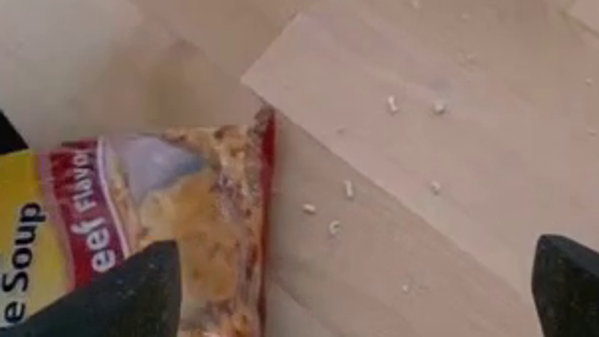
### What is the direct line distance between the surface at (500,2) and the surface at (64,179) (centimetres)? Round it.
17 cm

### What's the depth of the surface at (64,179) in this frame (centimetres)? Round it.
20 cm

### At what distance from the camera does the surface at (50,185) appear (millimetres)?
202 mm

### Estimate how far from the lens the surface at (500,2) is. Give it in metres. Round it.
0.24 m

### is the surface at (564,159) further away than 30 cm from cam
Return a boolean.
false

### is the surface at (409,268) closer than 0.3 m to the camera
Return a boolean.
true

